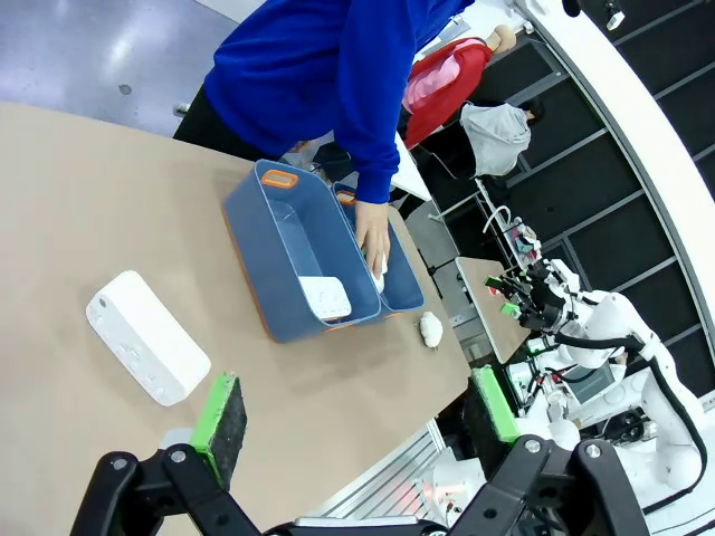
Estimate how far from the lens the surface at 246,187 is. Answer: 574 mm
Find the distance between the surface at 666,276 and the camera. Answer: 3677 mm
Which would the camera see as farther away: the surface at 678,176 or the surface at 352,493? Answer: The surface at 678,176
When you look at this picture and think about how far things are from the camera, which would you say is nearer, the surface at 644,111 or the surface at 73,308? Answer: The surface at 73,308
